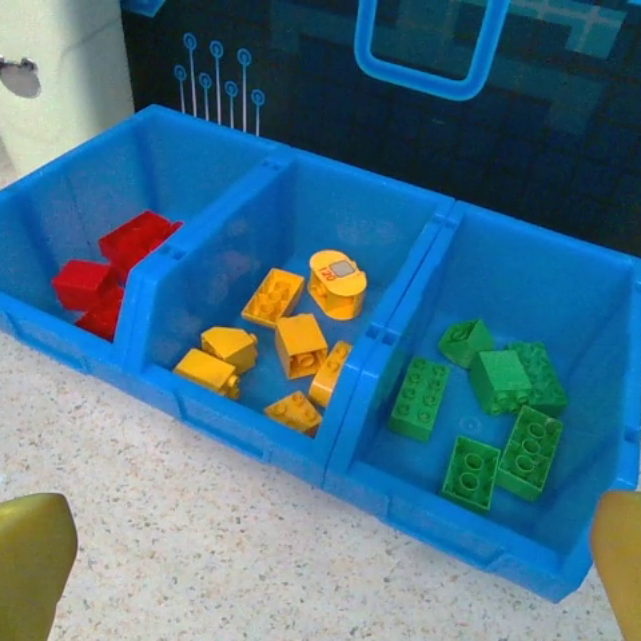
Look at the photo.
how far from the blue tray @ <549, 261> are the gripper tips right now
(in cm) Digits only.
36.8
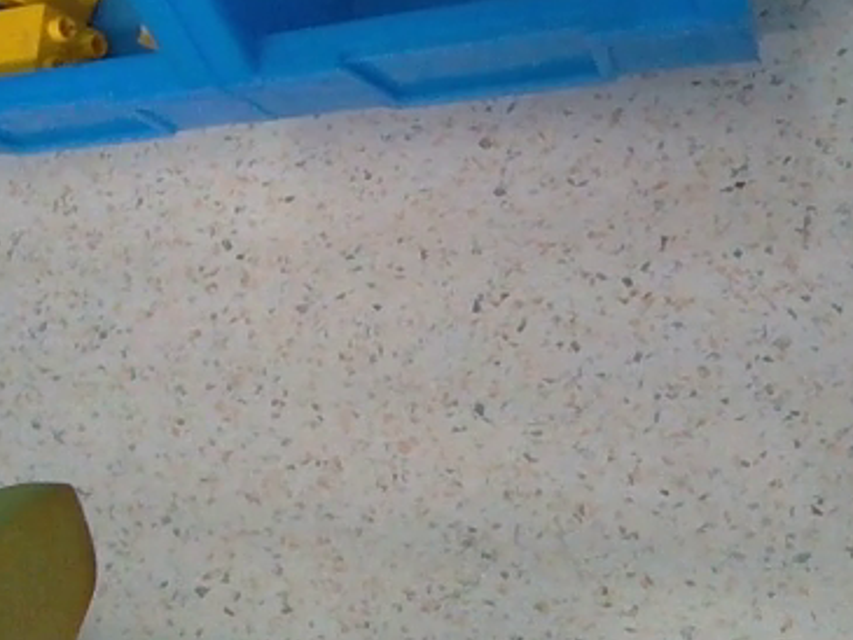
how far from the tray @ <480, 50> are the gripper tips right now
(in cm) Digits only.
17.2
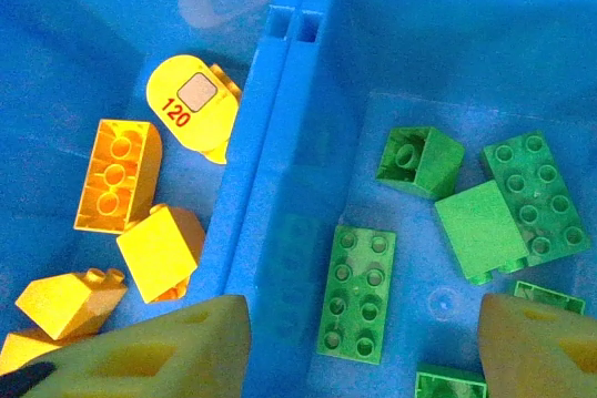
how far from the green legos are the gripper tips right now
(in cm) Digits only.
12.8
